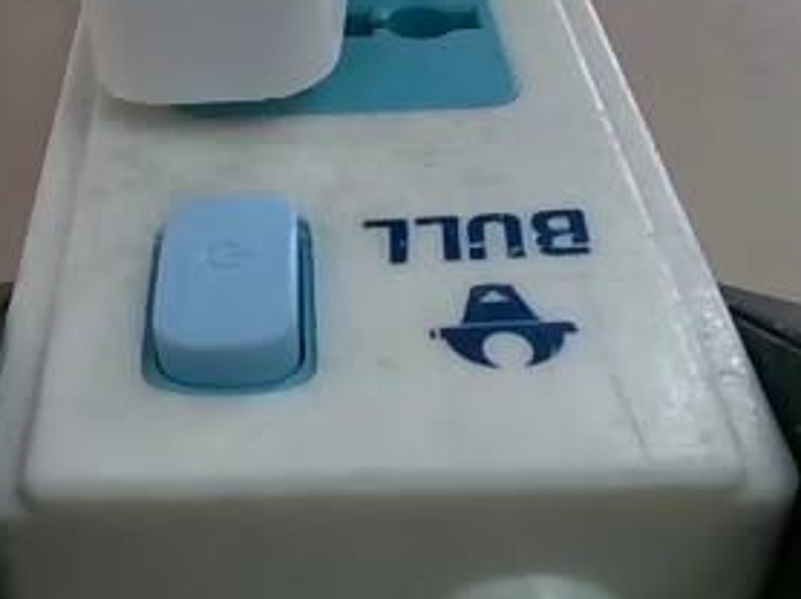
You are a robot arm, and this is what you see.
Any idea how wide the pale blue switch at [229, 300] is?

about 0.4 inches

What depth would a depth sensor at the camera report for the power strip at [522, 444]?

about 3.1 inches

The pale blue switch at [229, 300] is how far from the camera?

about 3.4 inches

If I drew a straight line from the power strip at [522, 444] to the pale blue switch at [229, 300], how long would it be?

about 1.0 inches

